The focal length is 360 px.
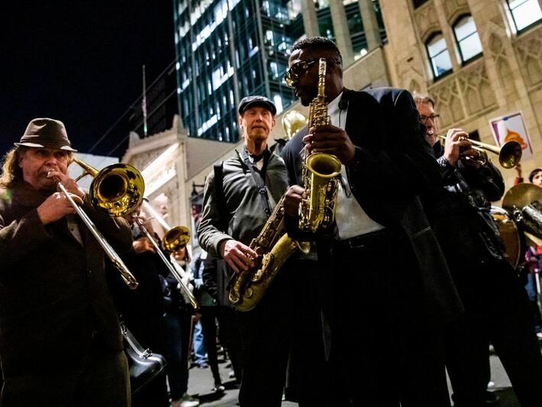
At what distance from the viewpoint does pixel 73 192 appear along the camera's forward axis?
8.18 feet

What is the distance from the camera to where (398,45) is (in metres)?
13.7

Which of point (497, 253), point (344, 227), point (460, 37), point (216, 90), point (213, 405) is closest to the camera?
point (344, 227)

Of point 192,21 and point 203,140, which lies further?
point 192,21

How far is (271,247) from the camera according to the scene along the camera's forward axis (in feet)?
9.22

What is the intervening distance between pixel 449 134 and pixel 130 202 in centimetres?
276

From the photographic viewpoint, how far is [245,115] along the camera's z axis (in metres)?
3.41

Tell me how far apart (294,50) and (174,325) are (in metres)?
4.37

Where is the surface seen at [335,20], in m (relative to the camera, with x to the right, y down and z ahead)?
(3.79, -10.67, 21.03)

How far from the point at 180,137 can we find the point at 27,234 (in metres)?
25.9

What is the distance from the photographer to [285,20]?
35979mm

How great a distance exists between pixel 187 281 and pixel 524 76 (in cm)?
1140

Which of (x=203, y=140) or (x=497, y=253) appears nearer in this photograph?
(x=497, y=253)

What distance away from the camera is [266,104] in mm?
3412

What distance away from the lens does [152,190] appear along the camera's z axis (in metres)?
29.4

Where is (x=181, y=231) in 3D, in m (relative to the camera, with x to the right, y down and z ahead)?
(-1.31, 0.41, 5.18)

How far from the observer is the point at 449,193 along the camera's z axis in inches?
126

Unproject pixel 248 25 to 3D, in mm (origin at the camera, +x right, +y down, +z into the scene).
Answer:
(-2424, -18723, 37642)

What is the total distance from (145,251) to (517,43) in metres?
12.5

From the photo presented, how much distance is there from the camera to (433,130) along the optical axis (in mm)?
3780

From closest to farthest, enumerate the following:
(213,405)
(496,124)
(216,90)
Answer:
(213,405)
(496,124)
(216,90)

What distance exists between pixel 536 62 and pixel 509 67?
65 centimetres

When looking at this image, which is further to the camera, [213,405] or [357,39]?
[357,39]
